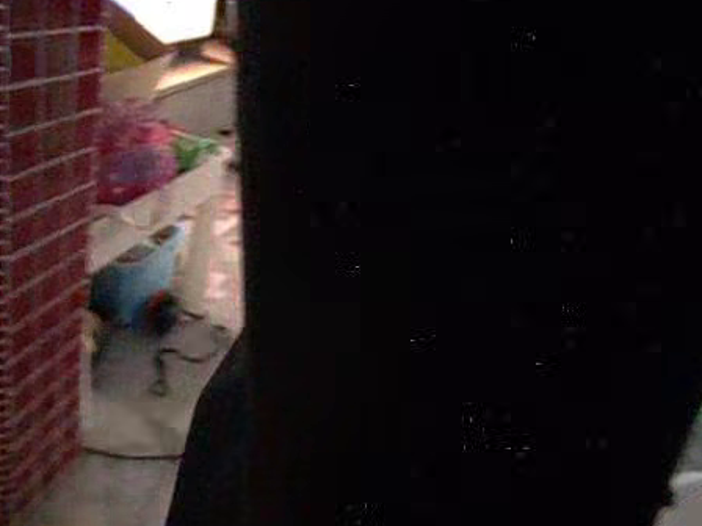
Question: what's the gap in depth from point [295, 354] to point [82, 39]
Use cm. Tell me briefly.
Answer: by 57.7 cm

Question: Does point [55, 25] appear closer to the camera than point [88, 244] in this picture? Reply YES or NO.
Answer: YES

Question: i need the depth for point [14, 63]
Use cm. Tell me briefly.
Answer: Approximately 56.1 cm.

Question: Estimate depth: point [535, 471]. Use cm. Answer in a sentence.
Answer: Its depth is about 6.6 cm.

